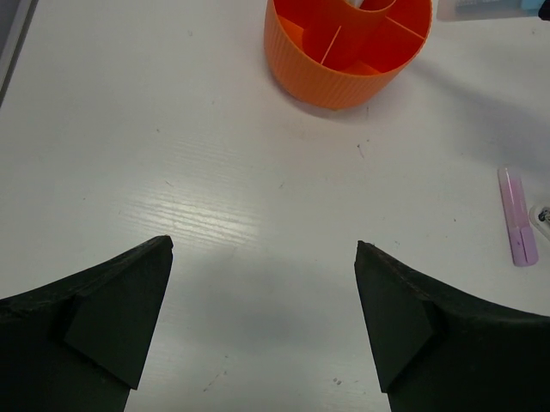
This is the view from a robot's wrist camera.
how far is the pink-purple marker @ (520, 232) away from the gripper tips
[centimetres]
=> approximately 37.3 centimetres
